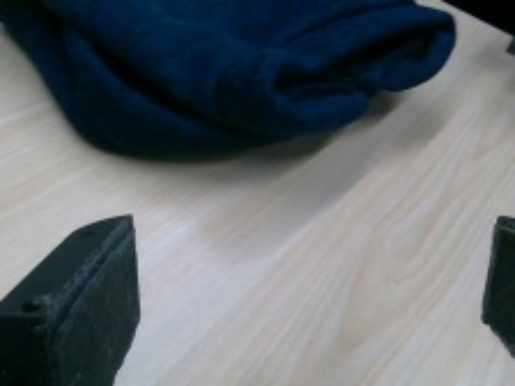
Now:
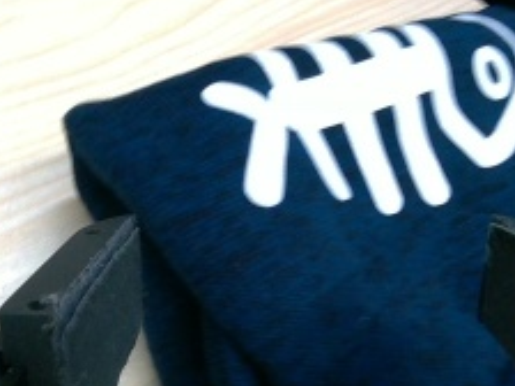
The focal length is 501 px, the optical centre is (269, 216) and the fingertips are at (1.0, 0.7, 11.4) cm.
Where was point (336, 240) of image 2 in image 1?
[154, 4]
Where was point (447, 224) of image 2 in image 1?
[234, 7]
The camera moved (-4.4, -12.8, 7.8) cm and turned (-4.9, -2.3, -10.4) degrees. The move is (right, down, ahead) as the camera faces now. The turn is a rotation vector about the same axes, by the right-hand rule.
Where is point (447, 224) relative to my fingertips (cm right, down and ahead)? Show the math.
Same point in image 1: (234, 7)
Lens distortion: small
Corrected for the turn = (234, 7) rotated by (4.9, 2.3, 10.4) degrees = (297, -46)
Parallax in y = -46 - 224 = -270 px
Pixels from centre = -46 - 216 = -262 px
Depth = (focal length · move down - pixels from centre · move ahead) / parallax = (501 · (-12.8) - (-262) · 7.8) / (-270) = (-6412.8 - (-2043.6)) / (-270) = -4369.2 / (-270) = 16.2 cm
Right of the camera = (x - centre x) · depth / focal length = (447 - 269) · 16.2 / 501 = 5.8 cm
Down from the camera = (y - centre y) · depth / focal length = (224 - 216) · 16.2 / 501 = 0.3 cm
Offset = (right, down, depth) - fingertips = (5.8, 0.3, 16.2) - (1.0, 0.7, 11.4) = (4.8, -0.4, 4.8) cm
Between the fingers? no
